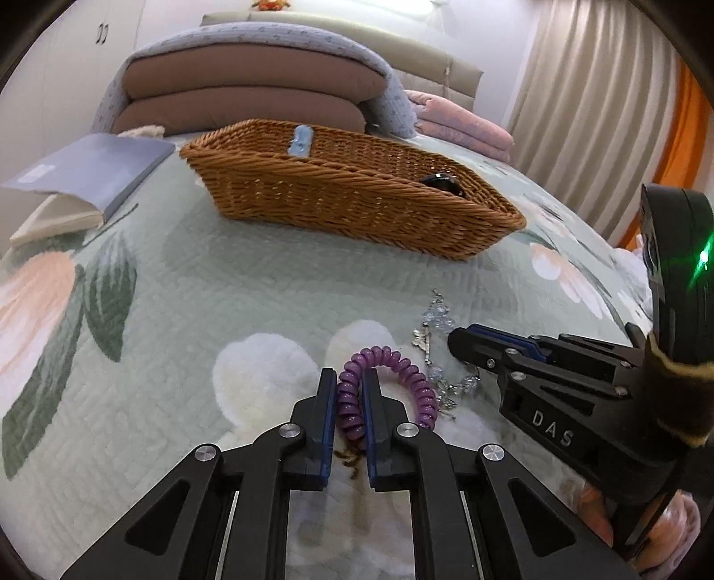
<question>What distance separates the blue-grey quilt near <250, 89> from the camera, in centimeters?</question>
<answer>43.3 centimeters</answer>
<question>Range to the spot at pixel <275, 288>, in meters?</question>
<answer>0.164 meters</answer>
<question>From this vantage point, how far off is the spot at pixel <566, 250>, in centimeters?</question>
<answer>39.2 centimeters</answer>
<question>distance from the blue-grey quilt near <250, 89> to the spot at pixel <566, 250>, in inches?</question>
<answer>28.4 inches</answer>
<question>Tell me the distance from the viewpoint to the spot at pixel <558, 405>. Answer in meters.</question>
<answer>0.070 meters</answer>
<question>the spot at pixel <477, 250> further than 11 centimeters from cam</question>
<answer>yes</answer>
